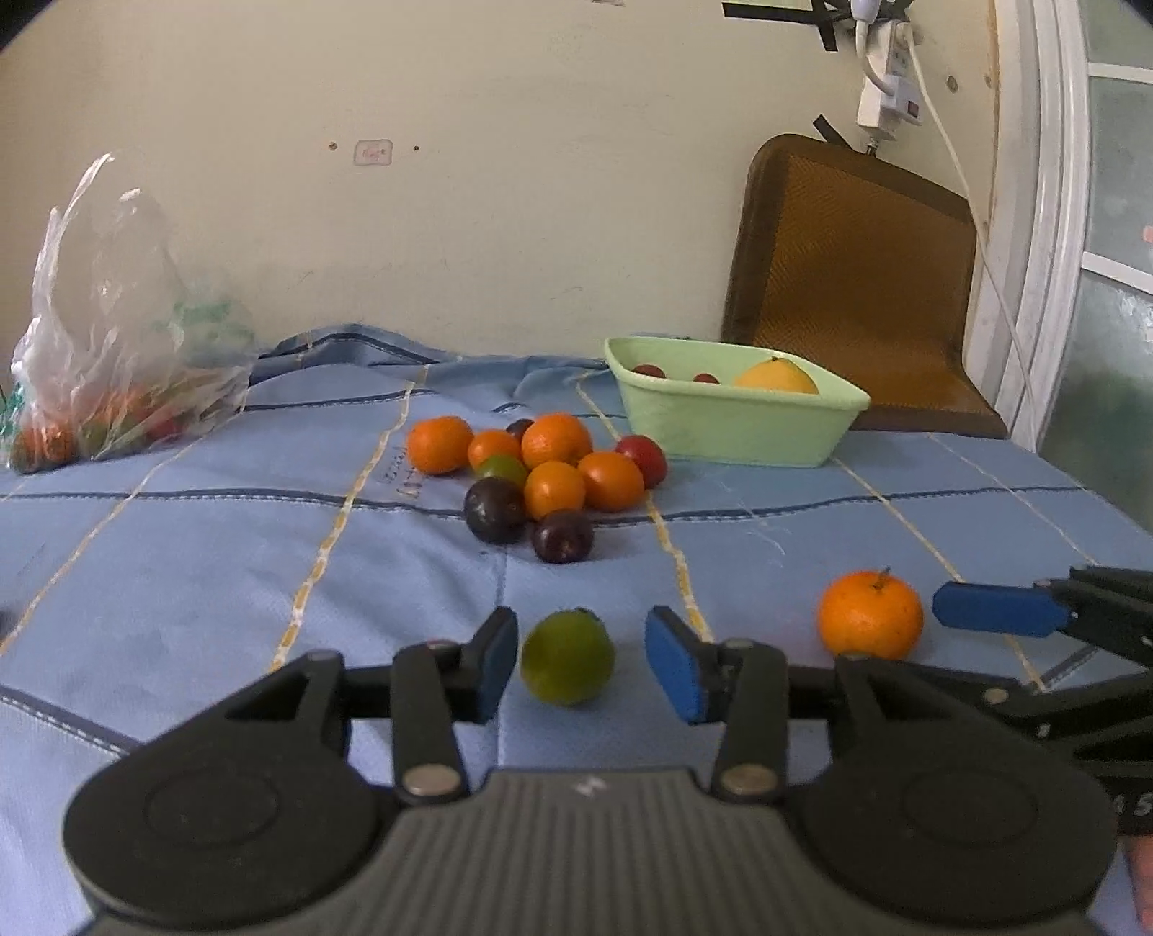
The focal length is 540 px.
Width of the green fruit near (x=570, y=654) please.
About 2.7 centimeters.

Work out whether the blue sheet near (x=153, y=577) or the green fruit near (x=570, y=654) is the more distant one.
The blue sheet.

